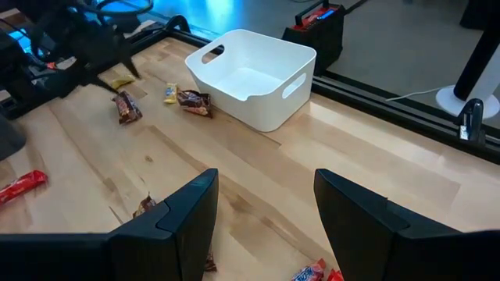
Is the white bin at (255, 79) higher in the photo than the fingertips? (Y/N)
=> Y.
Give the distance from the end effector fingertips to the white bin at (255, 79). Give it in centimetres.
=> Around 41.0 centimetres.
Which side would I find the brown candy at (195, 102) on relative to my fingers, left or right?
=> Left.
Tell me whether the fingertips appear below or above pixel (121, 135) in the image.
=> Below.
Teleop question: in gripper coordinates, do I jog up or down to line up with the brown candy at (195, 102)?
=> Down.
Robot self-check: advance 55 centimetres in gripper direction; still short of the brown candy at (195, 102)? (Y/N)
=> N.
